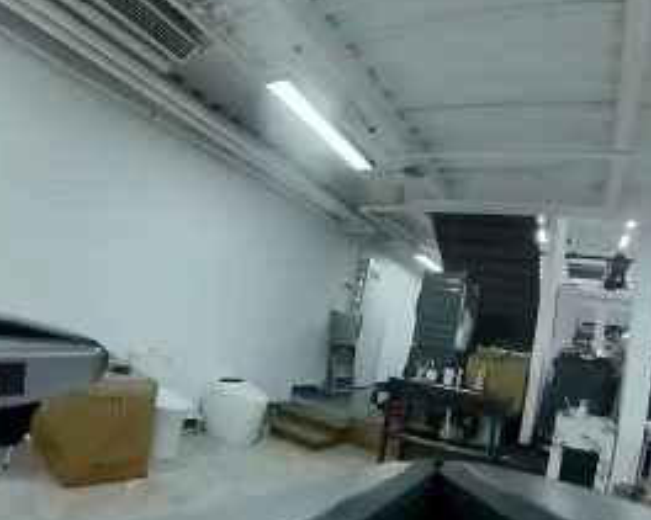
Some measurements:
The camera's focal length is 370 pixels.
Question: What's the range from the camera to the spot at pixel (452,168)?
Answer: 3.234 meters.

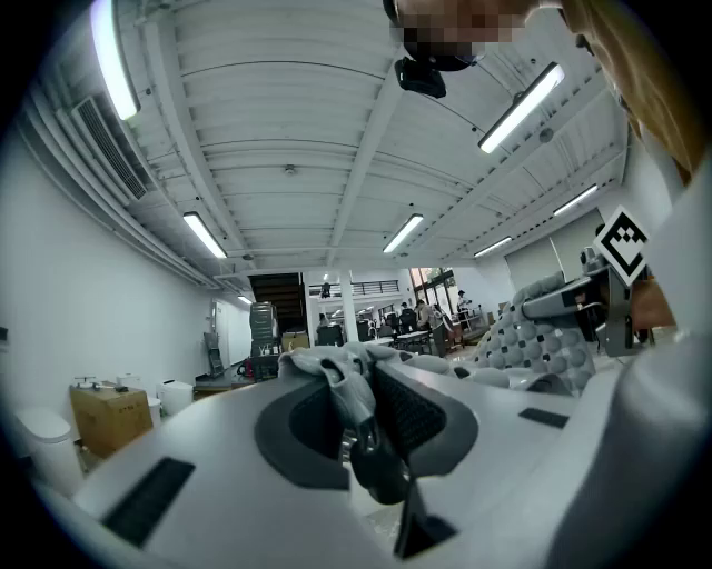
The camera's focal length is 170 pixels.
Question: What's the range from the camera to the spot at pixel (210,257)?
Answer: 2.644 meters.

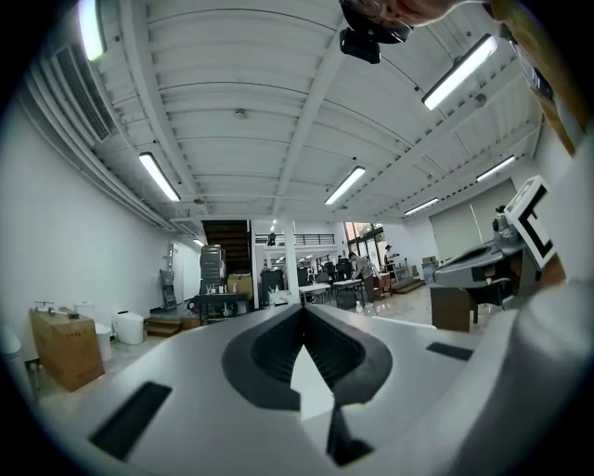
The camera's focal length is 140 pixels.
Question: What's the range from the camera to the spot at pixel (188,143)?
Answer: 1.350 meters.

